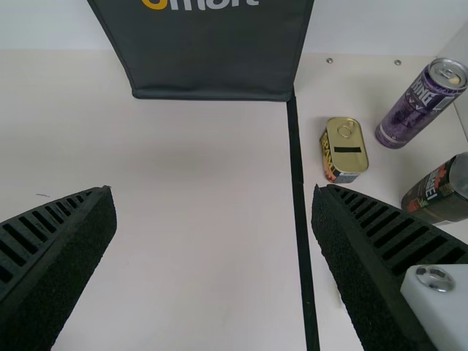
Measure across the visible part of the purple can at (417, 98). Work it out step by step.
True size ≈ 5.8 cm
Opposite edges: (408, 88), (435, 117)
Apparent size = √((435 − 408)² + (117 − 88)²) = 40 px
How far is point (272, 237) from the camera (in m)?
0.434
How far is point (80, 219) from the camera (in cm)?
8.9
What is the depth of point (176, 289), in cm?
40.1
